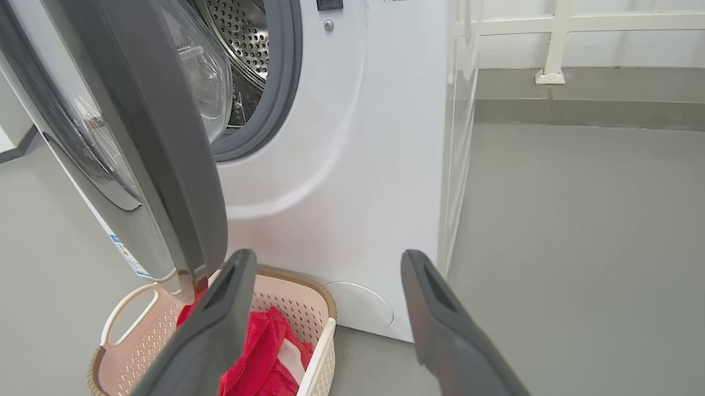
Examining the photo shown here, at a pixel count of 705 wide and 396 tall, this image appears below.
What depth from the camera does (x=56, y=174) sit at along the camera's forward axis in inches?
45.16

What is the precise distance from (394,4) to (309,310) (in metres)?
0.380

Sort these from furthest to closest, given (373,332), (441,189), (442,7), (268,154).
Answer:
(373,332) → (268,154) → (441,189) → (442,7)

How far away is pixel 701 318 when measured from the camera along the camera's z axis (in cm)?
53.7

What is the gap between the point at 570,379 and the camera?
1.596 ft

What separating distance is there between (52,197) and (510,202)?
49.60 inches

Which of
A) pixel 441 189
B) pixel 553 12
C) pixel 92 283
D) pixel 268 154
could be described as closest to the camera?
pixel 441 189

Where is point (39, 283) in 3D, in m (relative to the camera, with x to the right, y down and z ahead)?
(-0.690, 0.190, 0.730)

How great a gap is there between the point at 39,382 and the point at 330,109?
0.657m

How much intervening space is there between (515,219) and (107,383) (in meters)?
0.722

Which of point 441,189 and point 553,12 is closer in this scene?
point 441,189

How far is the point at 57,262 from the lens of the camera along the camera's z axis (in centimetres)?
78.0

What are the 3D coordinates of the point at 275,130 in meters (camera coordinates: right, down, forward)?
(-0.085, -0.073, 0.394)

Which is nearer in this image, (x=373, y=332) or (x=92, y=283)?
(x=373, y=332)

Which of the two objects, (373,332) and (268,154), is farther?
(373,332)

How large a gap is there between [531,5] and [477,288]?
819 mm

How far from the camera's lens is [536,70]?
1106mm

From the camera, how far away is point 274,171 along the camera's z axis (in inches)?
16.85

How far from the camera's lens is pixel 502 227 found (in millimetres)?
728

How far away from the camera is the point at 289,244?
469 mm

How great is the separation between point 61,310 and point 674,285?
107.0cm

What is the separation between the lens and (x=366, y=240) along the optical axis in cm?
42.2

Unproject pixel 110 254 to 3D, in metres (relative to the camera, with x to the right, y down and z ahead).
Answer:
(-0.551, 0.129, 0.776)
